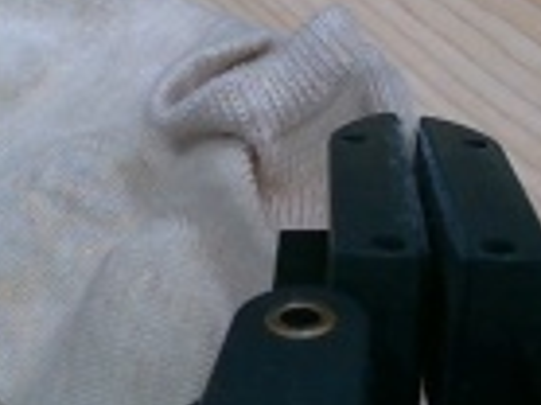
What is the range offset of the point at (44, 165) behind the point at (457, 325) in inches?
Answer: Estimated 3.0 in.
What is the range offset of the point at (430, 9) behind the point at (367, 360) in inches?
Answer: Estimated 6.1 in.
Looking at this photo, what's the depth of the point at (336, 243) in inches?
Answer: 3.0 in.
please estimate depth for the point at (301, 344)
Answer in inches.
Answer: It's 2.7 in away.
